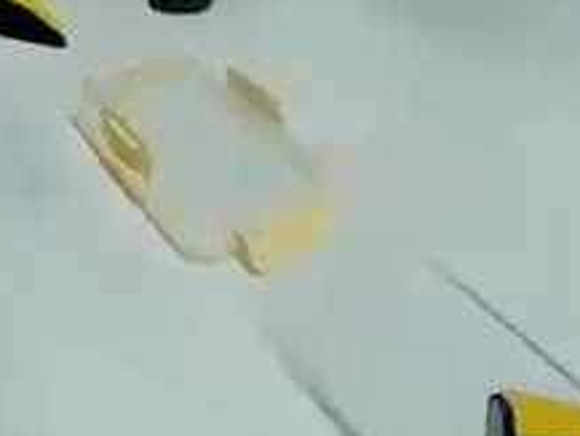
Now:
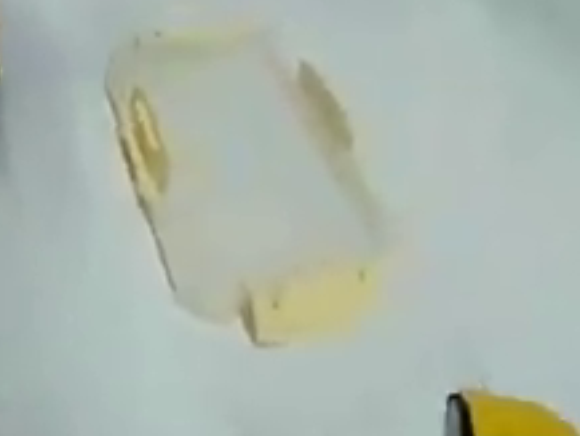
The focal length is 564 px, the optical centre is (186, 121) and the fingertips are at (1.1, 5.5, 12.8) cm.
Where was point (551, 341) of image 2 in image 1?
[491, 231]
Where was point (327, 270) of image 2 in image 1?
[292, 212]
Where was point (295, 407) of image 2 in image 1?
[298, 310]
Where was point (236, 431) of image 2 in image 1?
[259, 337]
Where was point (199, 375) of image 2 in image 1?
[216, 304]
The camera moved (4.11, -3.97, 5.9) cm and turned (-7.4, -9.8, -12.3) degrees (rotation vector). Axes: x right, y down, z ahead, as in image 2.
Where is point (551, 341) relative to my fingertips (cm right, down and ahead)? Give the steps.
Same point in image 1: (491, 231)
Lens distortion: too large to triangulate
Depth ~ 22.0 cm
Right of the camera ~ 18.0 cm
Down from the camera ~ 10.8 cm
Offset = (right, down, depth) - fingertips = (18.0, 10.8, 22.0) - (1.1, 5.5, 12.8) = (16.9, 5.3, 9.2) cm
Between the fingers? no
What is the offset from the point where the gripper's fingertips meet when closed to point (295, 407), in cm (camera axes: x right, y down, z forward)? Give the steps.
Same point in image 1: (298, 310)
Lens distortion: too large to triangulate
Depth ~ 19.8 cm
Right of the camera ~ 4.2 cm
Down from the camera ~ 11.2 cm
Offset = (right, down, depth) - fingertips = (4.2, 11.2, 19.8) - (1.1, 5.5, 12.8) = (3.1, 5.7, 7.0) cm
Between the fingers? no
